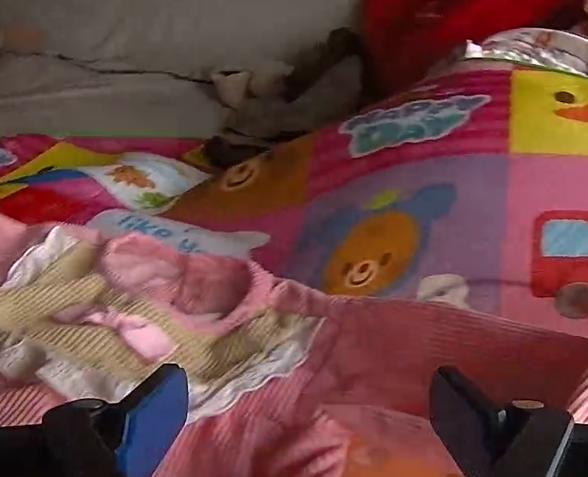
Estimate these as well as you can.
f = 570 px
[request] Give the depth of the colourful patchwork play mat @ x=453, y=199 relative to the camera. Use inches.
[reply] 16.0
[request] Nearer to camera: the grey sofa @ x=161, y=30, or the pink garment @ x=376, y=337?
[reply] pink garment
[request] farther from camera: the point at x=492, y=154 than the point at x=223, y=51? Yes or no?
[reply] no
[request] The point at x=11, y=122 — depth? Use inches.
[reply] 40.2
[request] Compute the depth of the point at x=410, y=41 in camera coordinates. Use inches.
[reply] 38.2
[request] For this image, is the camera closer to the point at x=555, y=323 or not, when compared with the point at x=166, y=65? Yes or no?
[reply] yes
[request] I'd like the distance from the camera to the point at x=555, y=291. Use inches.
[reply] 12.2
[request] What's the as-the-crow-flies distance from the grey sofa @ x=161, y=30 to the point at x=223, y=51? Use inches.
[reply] 9.0
